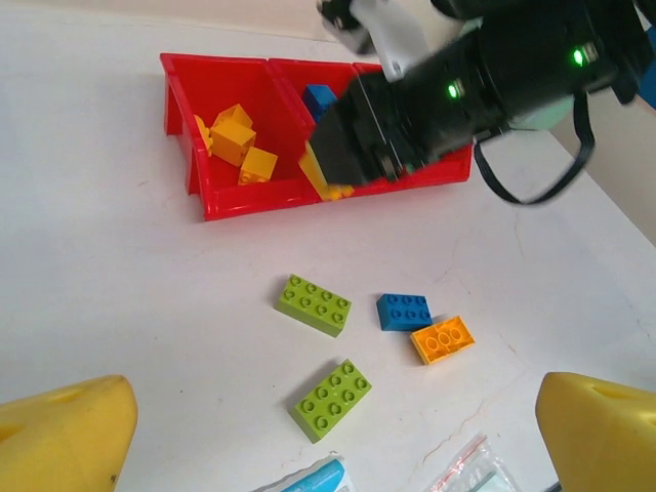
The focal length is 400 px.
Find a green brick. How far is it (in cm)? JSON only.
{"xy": [333, 399], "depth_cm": 31.9}
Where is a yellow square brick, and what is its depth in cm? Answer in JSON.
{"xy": [233, 138], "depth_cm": 43.2}
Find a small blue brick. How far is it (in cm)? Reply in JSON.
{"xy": [404, 313], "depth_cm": 39.3}
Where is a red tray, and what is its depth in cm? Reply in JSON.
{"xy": [203, 84], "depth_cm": 44.4}
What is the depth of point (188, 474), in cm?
27.7
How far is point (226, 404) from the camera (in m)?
0.311
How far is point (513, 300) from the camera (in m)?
0.483
